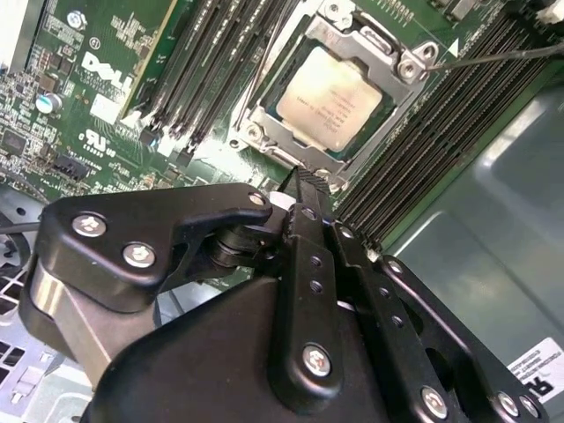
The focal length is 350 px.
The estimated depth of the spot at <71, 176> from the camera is 199 millimeters.
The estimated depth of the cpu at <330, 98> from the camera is 177 millimeters.
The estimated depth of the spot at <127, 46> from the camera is 171 millimeters.
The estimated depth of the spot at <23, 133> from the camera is 191 millimeters.
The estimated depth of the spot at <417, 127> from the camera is 190 millimeters.
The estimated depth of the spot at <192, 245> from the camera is 99 millimeters.
